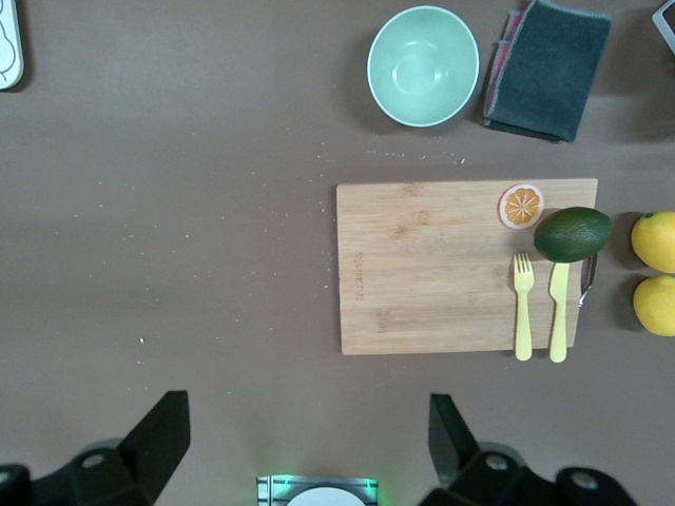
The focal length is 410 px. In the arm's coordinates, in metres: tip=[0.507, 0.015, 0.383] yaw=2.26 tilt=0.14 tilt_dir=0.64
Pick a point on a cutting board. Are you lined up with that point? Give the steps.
Cutting board: at (425, 248)
Where the gripper would land: (330, 225)
Offset right in the picture ≈ 0.123 m
Offset up in the picture ≈ -0.029 m
Picture right, in the arm's axes = (cos(yaw), sin(yaw)) = (cos(2.26), sin(2.26)) = (-0.636, 0.772)
Picture up, in the arm's axes = (-sin(yaw), cos(yaw)) = (-0.772, -0.636)
Move = offset right × picture right + offset up × picture up = 0.123 × (-0.636, 0.772) + (-0.029) × (-0.772, -0.636) = (-0.056, 0.113) m
New position = tip + move = (0.507, 0.015) + (-0.056, 0.113) = (0.451, 0.128) m
Distance to move = √((-0.056)² + 0.113²) = 0.126 m
Lined up (within 0.02 m)? 0.126 ≥ 0.02, so no
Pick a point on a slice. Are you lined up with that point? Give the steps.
Slice: at (521, 202)
Where the gripper would land: (330, 225)
Offset right in the picture ≈ 0.240 m
Offset up in the picture ≈ 0.030 m
Picture right, in the arm's axes = (cos(yaw), sin(yaw)) = (cos(2.26), sin(2.26)) = (-0.636, 0.772)
Picture up, in the arm's axes = (-sin(yaw), cos(yaw)) = (-0.772, -0.636)
Move = offset right × picture right + offset up × picture up = 0.240 × (-0.636, 0.772) + 0.030 × (-0.772, -0.636) = (-0.176, 0.166) m
New position = tip + move = (0.507, 0.015) + (-0.176, 0.166) = (0.331, 0.181) m
Distance to move = √((-0.176)² + 0.166²) = 0.242 m
Lined up (within 0.02 m)? 0.242 ≥ 0.02, so no
